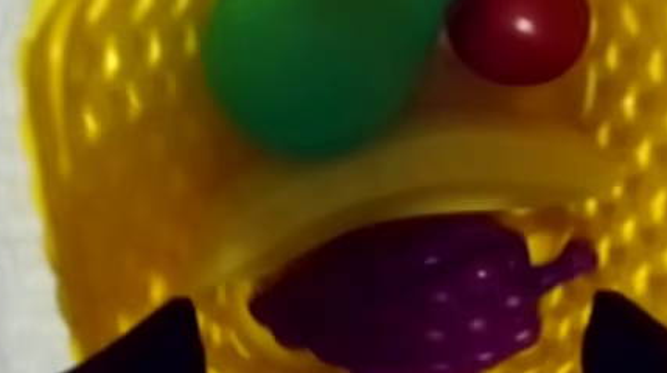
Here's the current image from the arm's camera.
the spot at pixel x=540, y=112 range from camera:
201 mm
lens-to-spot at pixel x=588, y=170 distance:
194 mm
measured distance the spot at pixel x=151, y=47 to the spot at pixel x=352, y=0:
57 mm
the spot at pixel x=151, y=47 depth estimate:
158 mm
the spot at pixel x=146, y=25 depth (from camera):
153 mm
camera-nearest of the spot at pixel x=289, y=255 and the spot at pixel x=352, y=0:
the spot at pixel x=352, y=0
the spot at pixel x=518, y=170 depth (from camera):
194 mm
